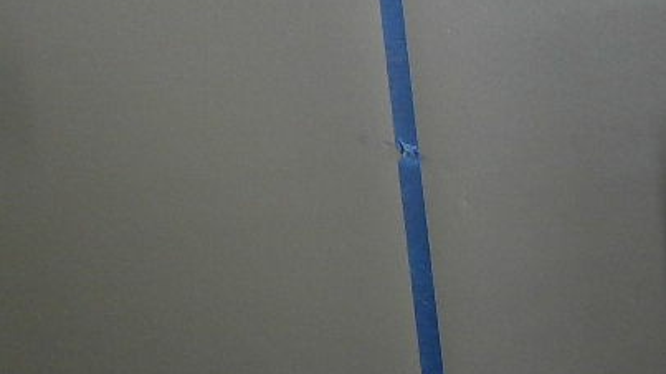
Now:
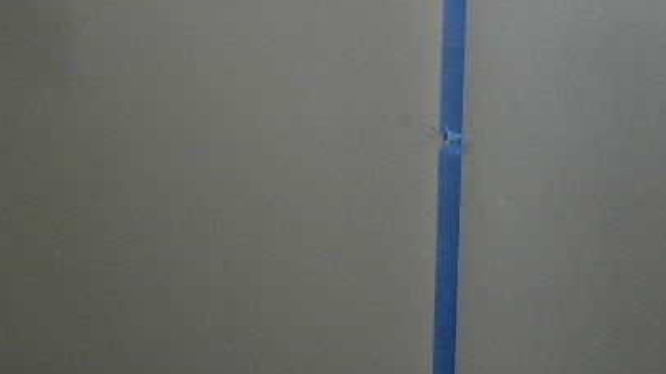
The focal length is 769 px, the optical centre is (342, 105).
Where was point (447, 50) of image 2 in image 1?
[391, 65]
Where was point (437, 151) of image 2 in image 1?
[396, 165]
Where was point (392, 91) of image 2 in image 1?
[344, 112]
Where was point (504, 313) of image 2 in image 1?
[484, 312]
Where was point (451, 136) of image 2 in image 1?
[408, 148]
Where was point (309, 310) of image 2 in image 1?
[294, 336]
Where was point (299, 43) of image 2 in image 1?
[248, 78]
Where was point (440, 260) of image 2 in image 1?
[414, 270]
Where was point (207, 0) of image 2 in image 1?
[153, 49]
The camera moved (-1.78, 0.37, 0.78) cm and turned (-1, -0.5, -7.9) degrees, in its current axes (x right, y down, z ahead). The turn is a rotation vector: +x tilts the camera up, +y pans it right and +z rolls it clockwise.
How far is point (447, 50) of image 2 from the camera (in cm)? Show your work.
Match in image 1: (391, 65)
Lens distortion: small
Without the rotation = (391, 65) rotated by (1, 0.5, 7.9) degrees = (404, 59)
Shift in x = 404 - 447 = -43 px
Pixels from centre = 404 - 342 = 62 px
Depth = (focal length * move right - pixels from centre * move ahead) / shift = (769 * (-1.78) - 62 * 0.78) / (-43) = (-1368.82 - 48.36) / (-43) = -1417.18 / (-43) = 33.0 cm
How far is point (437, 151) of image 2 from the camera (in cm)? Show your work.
Match in image 1: (396, 165)
Lens distortion: small
Without the rotation = (396, 165) rotated by (1, 0.5, 7.9) degrees = (395, 159)
Shift in x = 395 - 437 = -42 px
Pixels from centre = 395 - 342 = 53 px
Depth = (focal length * move right - pixels from centre * move ahead) / shift = (769 * (-1.78) - 53 * 0.78) / (-42) = (-1368.82 - 41.34) / (-42) = -1410.16 / (-42) = 33.6 cm
